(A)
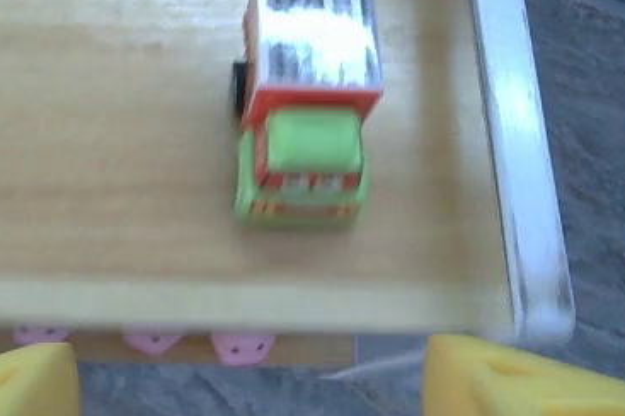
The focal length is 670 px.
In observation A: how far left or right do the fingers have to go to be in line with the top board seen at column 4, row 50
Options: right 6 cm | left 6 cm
left 6 cm
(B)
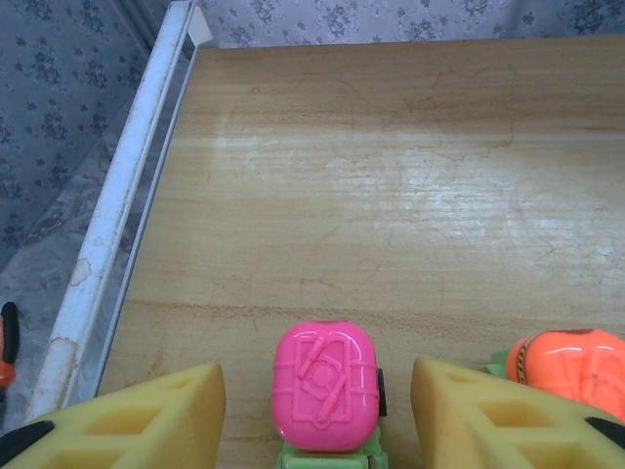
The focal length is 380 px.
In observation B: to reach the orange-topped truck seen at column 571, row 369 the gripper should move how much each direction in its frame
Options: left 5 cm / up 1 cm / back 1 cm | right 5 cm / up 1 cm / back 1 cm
right 5 cm / up 1 cm / back 1 cm
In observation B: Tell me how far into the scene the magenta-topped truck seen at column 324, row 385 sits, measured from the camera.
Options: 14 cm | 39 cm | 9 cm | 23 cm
9 cm
